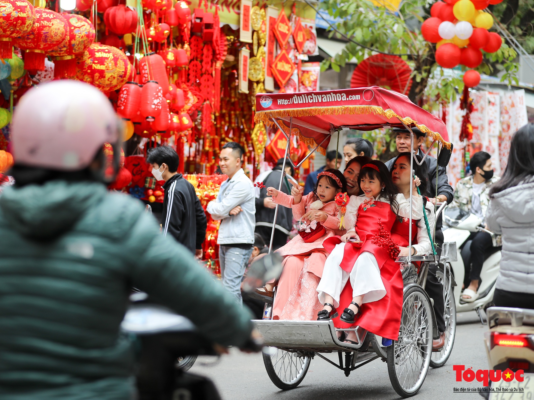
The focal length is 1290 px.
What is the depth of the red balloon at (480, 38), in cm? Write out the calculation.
Edge pixels: (478, 27), (478, 49)
Physical size ≈ 28.8 cm
Apparent size = 49 - 27 = 22 px
Depth = focal length · physical size / apparent size = 1290 · 28.8 / 22 = 1688.7 cm
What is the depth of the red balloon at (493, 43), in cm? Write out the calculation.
Edge pixels: (496, 32), (489, 52)
Physical size ≈ 28.9 cm
Apparent size = √((496 - 489)² + (52 - 32)²) = 21 px
Depth = focal length · physical size / apparent size = 1290 · 28.9 / 21 = 1775.3 cm
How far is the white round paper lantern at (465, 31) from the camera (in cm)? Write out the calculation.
Edge pixels: (464, 20), (464, 39)
Physical size ≈ 25.1 cm
Apparent size = 39 - 20 = 19 px
Depth = focal length · physical size / apparent size = 1290 · 25.1 / 19 = 1704.2 cm
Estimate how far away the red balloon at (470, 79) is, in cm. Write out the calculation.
Edge pixels: (471, 69), (471, 87)
Physical size ≈ 27.1 cm
Apparent size = 87 - 69 = 18 px
Depth = focal length · physical size / apparent size = 1290 · 27.1 / 18 = 1942.2 cm
